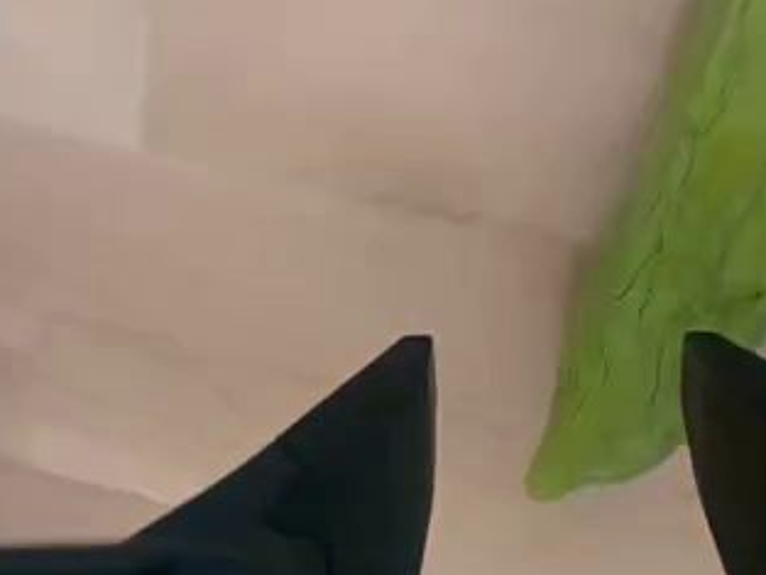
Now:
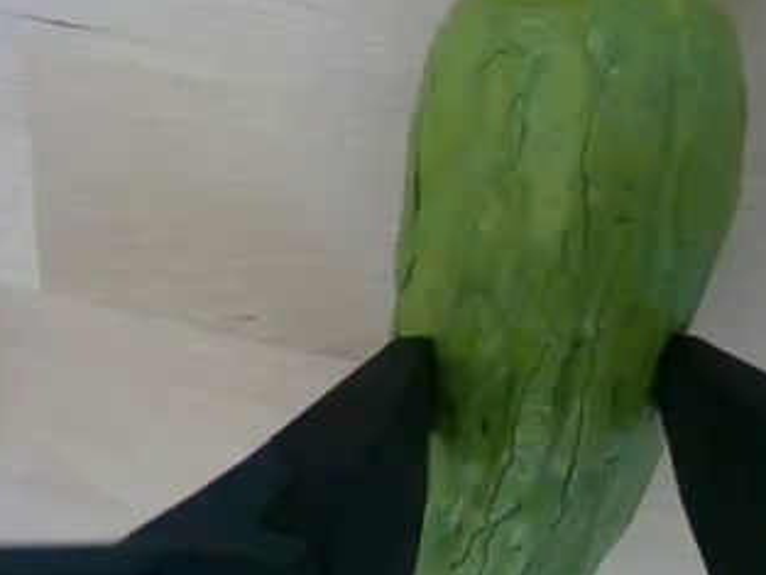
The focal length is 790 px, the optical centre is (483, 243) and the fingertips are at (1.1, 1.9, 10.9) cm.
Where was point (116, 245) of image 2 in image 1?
[233, 117]
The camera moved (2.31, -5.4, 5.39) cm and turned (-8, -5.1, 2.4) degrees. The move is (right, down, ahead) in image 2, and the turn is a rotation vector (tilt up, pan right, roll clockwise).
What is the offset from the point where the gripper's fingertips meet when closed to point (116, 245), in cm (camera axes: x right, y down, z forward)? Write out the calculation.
Match in image 1: (233, 117)
Lens distortion: small
Without the rotation = (233, 117) rotated by (8, 5.1, -2.4) degrees = (295, 14)
Parallax in y = 14 − 245 = -231 px
Pixels from centre = 14 − 243 = -229 px
Depth = (focal length × move down − pixels from centre × move ahead) / parallax = (790 × (-5.4) − (-229) × 5.39) / (-231) = (-4266 − (-1234.31)) / (-231) = -3031.69 / (-231) = 13.1 cm
Right of the camera = (x − centre x) × depth / focal length = (116 − 483) × 13.1 / 790 = -6.1 cm
Down from the camera = (y − centre y) × depth / focal length = (245 − 243) × 13.1 / 790 = 0.0 cm
Offset = (right, down, depth) − fingertips = (-6.1, 0.0, 13.1) − (1.1, 1.9, 10.9) = (-7.2, -1.9, 2.2) cm
Between the fingers? no
